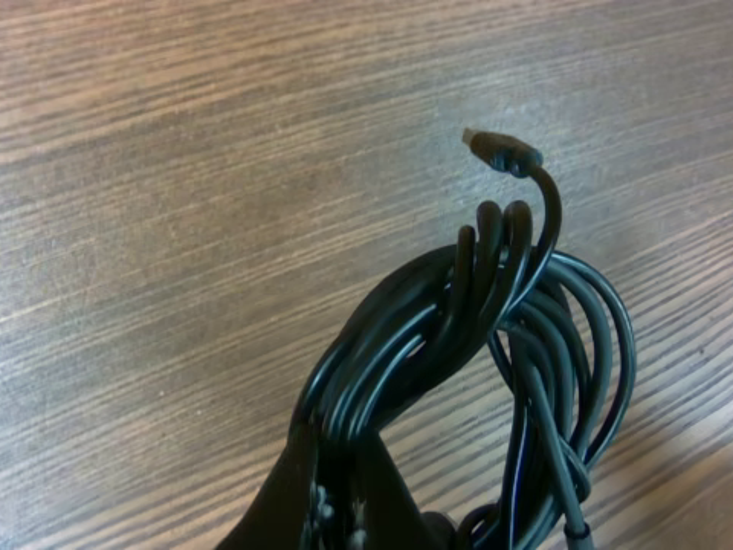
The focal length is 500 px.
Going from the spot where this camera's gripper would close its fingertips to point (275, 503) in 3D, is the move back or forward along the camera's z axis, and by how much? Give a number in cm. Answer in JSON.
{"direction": "back", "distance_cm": 3.2}

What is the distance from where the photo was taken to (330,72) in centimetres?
18.6

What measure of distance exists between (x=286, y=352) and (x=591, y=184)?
0.162m

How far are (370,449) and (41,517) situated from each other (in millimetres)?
149

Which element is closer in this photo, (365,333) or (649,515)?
(365,333)

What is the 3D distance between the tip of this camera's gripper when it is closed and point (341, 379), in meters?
0.014

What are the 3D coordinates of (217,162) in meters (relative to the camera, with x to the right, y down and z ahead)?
(-0.053, -0.040, 0.174)

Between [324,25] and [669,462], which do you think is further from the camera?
[669,462]

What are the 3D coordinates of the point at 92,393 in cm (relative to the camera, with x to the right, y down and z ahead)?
(-9.4, 4.1, 16.5)

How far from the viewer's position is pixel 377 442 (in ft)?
0.273

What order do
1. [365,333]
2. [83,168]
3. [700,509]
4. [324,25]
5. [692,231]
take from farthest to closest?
[700,509]
[692,231]
[324,25]
[83,168]
[365,333]

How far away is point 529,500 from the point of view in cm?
11.7

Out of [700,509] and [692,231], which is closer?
[692,231]

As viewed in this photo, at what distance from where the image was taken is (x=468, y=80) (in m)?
0.208

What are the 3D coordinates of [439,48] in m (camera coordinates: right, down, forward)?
(0.029, -0.092, 0.202)

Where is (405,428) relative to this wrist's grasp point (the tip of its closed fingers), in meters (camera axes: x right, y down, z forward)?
(0.022, 0.031, 0.116)

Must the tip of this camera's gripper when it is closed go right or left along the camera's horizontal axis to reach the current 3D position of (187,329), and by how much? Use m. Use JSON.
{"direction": "left", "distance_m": 0.059}

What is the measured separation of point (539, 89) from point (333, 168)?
103mm

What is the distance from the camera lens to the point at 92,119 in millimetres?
158

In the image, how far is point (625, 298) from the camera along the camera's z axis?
0.251 metres

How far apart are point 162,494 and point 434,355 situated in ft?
0.437

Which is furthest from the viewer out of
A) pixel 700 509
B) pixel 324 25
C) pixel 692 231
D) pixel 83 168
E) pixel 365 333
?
pixel 700 509

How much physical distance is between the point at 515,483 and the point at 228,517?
12.0 cm

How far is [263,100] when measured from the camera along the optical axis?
178 mm

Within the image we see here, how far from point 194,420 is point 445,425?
0.106m

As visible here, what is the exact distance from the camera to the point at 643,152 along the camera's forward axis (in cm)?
24.8

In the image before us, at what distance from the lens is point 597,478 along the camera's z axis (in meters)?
0.255
